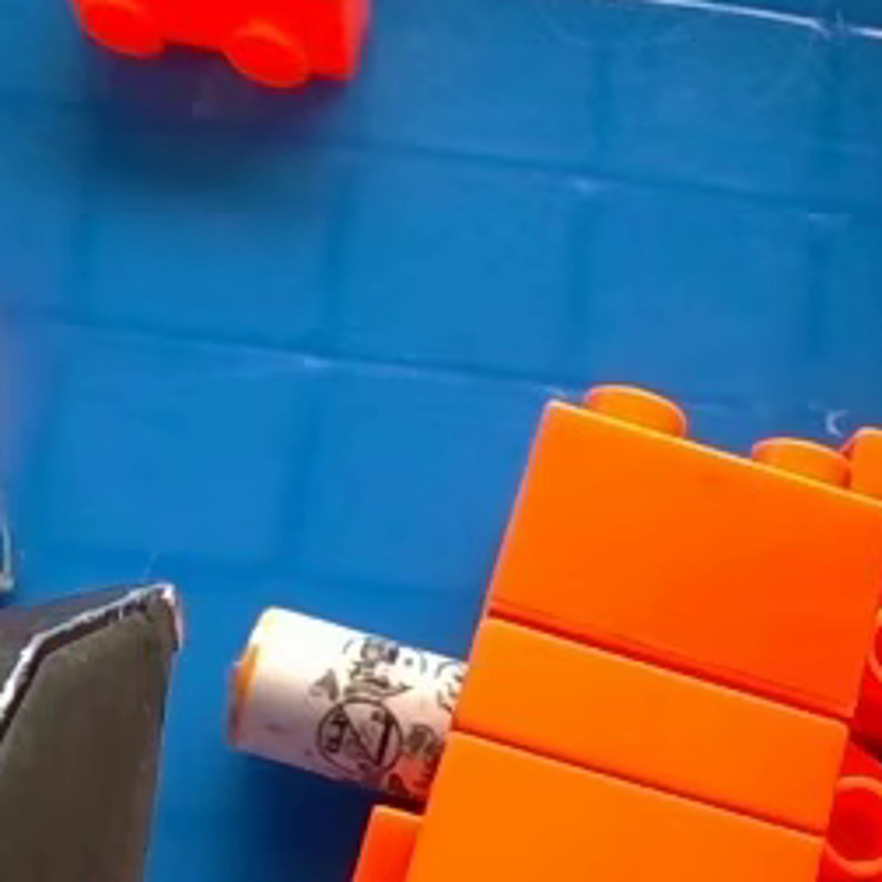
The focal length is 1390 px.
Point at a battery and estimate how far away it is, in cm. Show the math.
Location: (337, 701)
Edges: (320, 771), (362, 630)
Apparent span = sqrt((362 - 320)**2 + (771 - 630)**2) = 147 px
Actual span ~ 1.4 cm
Distance from the camera = focal length * actual span / apparent span = 1390 * 1.4 / 147 = 13.2 cm
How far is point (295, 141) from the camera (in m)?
0.165
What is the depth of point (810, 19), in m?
0.178
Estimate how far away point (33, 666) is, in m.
0.076
